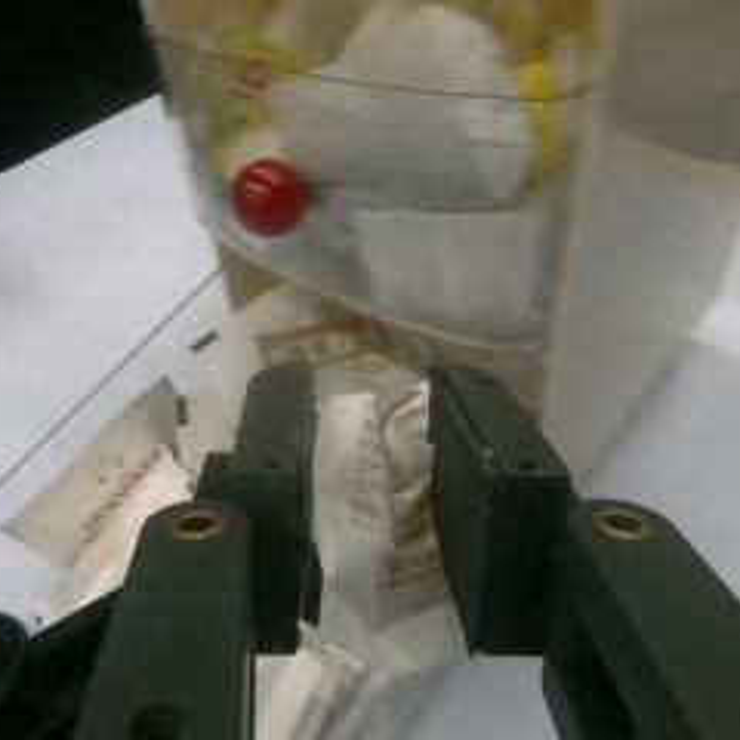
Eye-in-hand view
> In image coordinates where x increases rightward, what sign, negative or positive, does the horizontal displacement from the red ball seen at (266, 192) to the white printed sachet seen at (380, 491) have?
positive
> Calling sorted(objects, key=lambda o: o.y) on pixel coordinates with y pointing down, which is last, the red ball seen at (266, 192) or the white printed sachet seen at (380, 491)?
the white printed sachet
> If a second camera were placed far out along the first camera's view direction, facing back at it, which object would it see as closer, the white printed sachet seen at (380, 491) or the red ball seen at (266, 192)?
the red ball
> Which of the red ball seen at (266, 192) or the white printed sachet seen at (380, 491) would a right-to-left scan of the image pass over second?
the red ball
